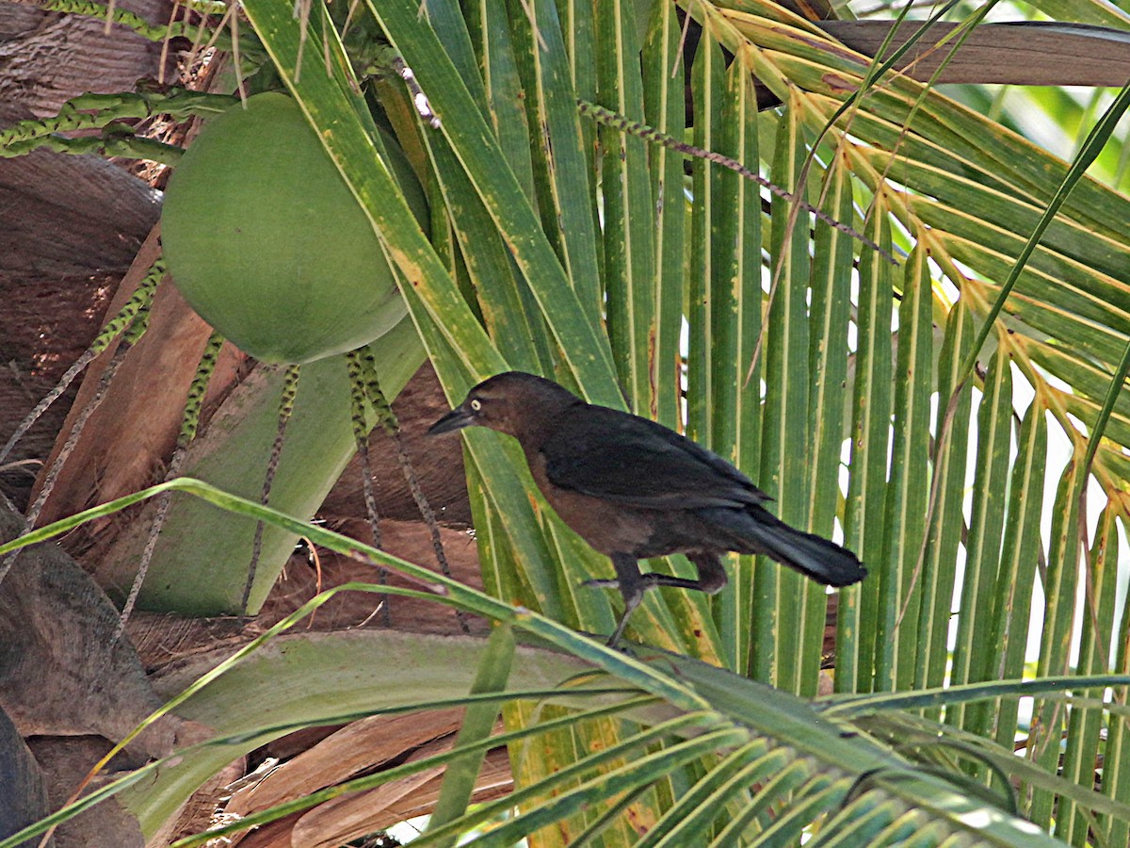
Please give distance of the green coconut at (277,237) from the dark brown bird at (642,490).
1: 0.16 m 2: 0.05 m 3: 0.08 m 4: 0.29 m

4: 0.29 m

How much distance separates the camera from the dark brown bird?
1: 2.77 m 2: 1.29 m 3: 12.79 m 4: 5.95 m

2: 1.29 m

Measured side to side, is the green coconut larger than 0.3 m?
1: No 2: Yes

1: No

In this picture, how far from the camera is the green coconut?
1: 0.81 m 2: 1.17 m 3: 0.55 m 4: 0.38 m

2: 1.17 m

